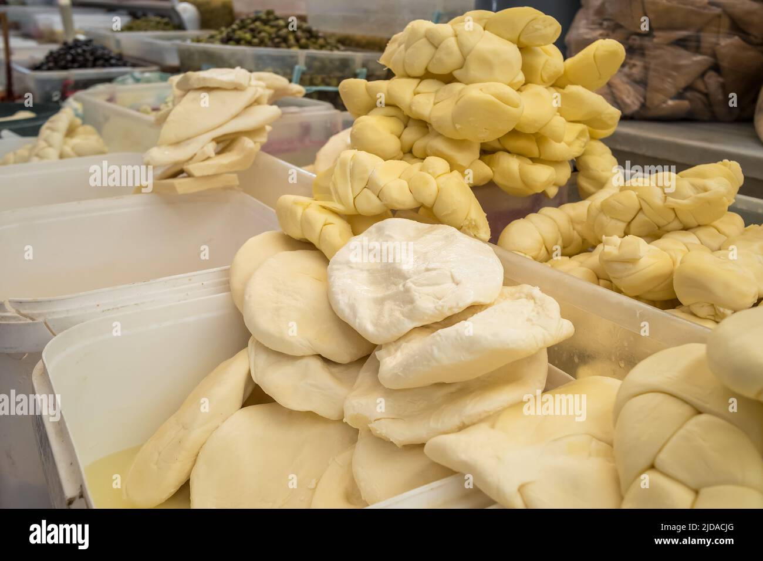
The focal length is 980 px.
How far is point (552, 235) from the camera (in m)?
0.85
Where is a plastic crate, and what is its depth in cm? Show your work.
Pixel: (144, 131)
Endpoints: (83, 110), (338, 131)
Apparent size = √((338 − 83)² + (131 − 110)²) = 256 px
Real size ≈ 39.3 cm
Distance = focal length × real size / apparent size = 980 × 39.3 / 256 = 150.4 cm
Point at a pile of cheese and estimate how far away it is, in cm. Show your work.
Pixel: (351, 371)
Endpoints: (125, 487), (537, 289)
Apparent size = √((537 − 125)² + (487 − 289)²) = 457 px
Real size ≈ 35.6 cm
Distance = focal length × real size / apparent size = 980 × 35.6 / 457 = 76.3 cm
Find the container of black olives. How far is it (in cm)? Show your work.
Pixel: (282, 54)
Endpoints: (178, 43), (386, 70)
Apparent size = √((386 − 178)² + (70 − 43)²) = 210 px
Real size ≈ 41.5 cm
Distance = focal length × real size / apparent size = 980 × 41.5 / 210 = 193.7 cm
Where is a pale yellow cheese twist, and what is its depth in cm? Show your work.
Pixel: (439, 104)
Endpoints: (338, 90), (520, 114)
Apparent size = √((520 − 338)² + (114 − 90)²) = 184 px
Real size ≈ 15.7 cm
Distance = focal length × real size / apparent size = 980 × 15.7 / 184 = 83.6 cm
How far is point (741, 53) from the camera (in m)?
1.46
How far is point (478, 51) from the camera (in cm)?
84.0
